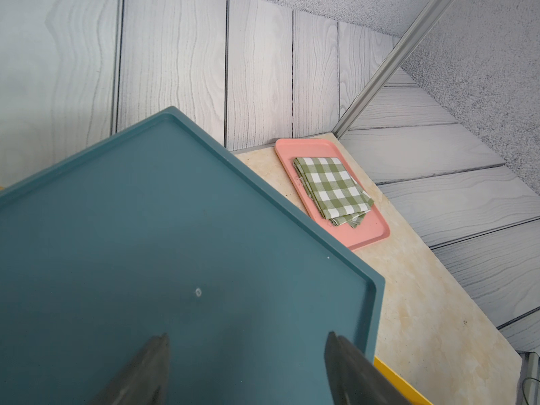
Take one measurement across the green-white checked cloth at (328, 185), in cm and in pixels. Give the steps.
Real span ≈ 19.2 cm
Opposite edges: (305, 157), (359, 223)
Span in the image = √((359 - 305)² + (223 - 157)²) = 85 px
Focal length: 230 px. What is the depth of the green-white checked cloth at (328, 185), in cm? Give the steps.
Depth = focal length · real span / span in the image = 230 · 19.2 / 85 = 52.0 cm
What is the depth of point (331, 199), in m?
0.519
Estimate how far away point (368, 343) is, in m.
0.136
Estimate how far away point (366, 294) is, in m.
0.158
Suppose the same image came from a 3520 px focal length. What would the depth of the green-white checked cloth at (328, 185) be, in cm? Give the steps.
Depth = focal length · real span / span in the image = 3520 · 19.2 / 85 = 795.1 cm
